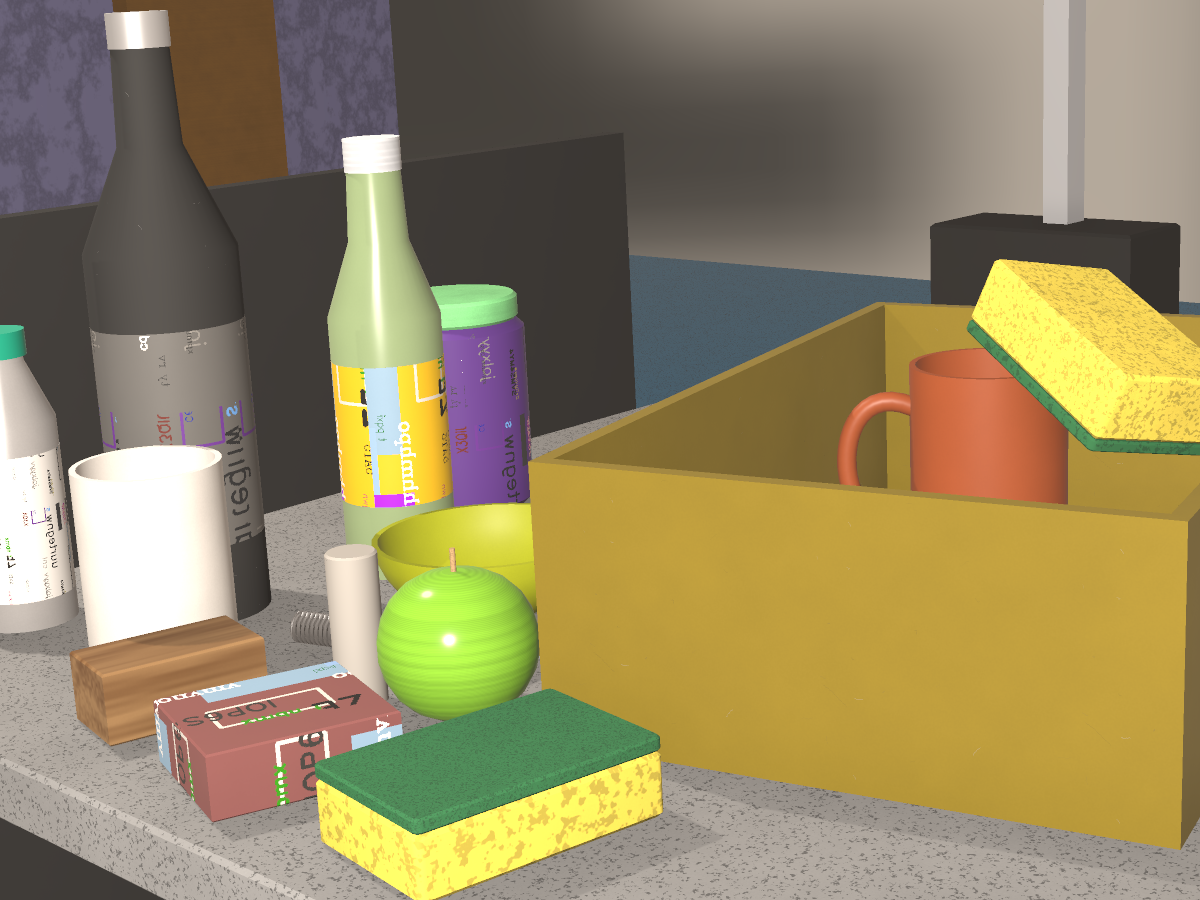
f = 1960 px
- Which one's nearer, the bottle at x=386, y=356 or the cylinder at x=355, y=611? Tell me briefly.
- The cylinder is in front.
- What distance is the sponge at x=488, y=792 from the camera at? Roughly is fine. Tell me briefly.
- I'd say 69 centimetres.
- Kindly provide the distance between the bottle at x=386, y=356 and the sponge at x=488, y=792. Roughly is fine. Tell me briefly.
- Around 38 centimetres.
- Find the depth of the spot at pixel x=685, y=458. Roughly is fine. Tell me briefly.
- 89 centimetres, roughly.
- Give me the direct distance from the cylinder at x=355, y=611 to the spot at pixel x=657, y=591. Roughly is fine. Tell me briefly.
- 15 centimetres or so.
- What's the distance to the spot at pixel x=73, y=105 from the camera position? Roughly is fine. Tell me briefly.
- 501 centimetres, roughly.
